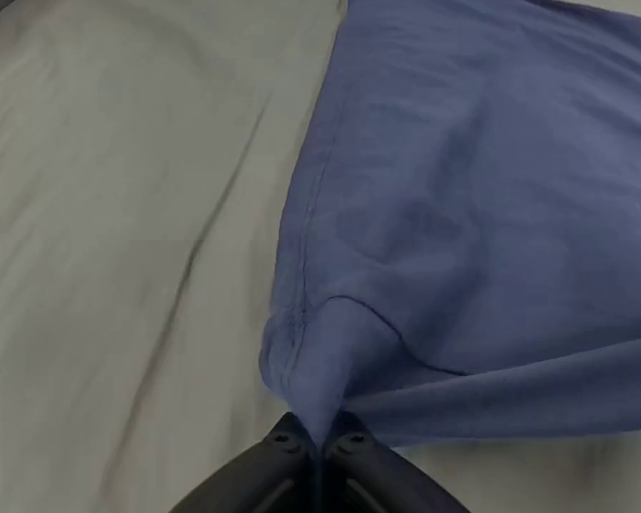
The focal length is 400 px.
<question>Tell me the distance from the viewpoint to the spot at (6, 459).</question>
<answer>13.3 centimetres</answer>
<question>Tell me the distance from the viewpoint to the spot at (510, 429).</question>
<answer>13.0 centimetres</answer>
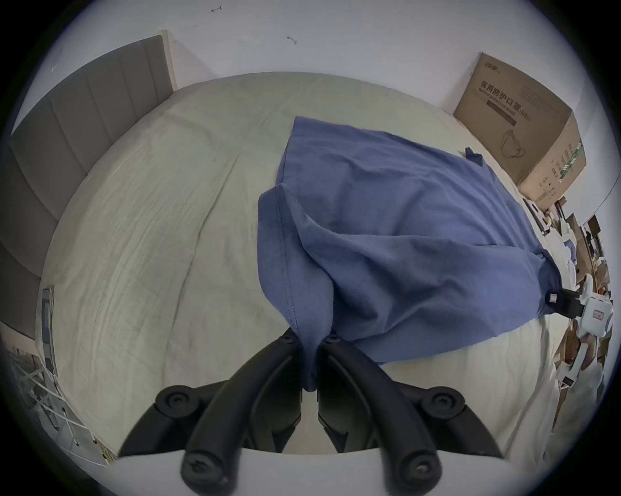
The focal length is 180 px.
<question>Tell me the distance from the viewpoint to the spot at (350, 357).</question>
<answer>6.9 centimetres</answer>
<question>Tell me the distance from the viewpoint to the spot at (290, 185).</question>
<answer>20.0 centimetres</answer>
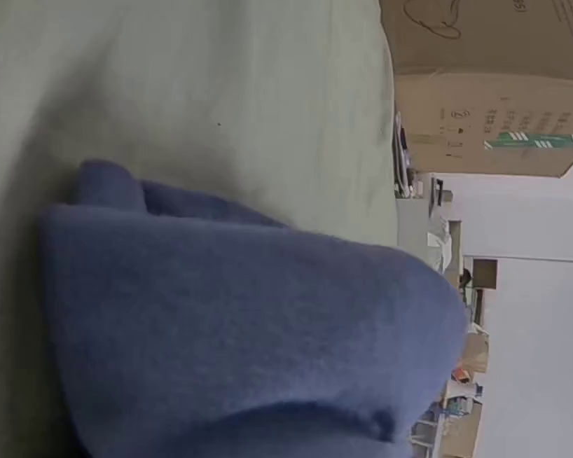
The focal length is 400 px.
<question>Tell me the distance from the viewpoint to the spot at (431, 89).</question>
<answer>71.6 centimetres</answer>
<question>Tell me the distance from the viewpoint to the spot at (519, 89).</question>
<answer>65.2 centimetres</answer>
